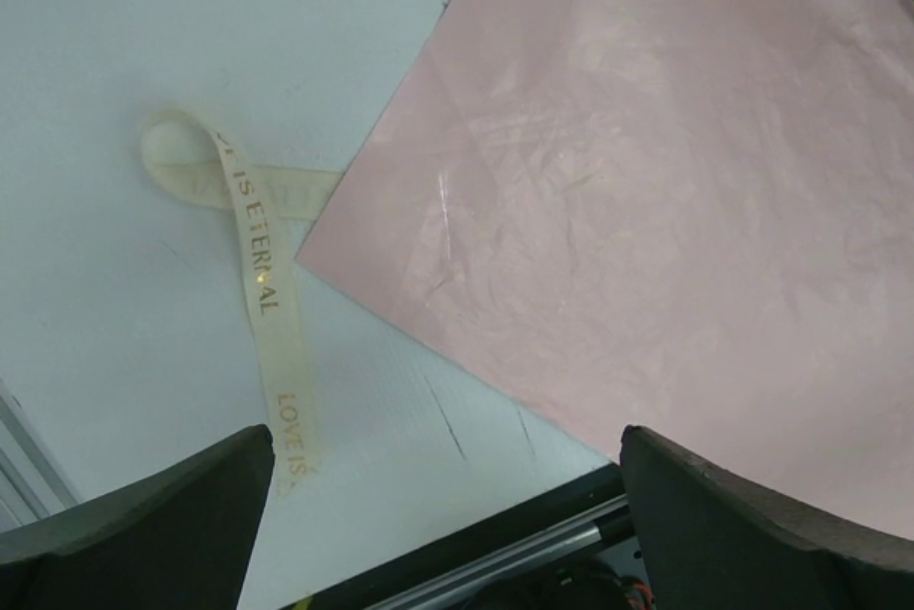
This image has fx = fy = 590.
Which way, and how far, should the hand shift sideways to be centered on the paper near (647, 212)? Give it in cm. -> 10.9 cm to the right
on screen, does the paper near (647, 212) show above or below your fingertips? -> Above
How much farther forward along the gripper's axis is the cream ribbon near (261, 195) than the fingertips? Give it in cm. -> 17.1 cm
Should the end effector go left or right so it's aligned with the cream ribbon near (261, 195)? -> Left
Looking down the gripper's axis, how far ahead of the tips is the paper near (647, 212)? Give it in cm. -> 19.2 cm
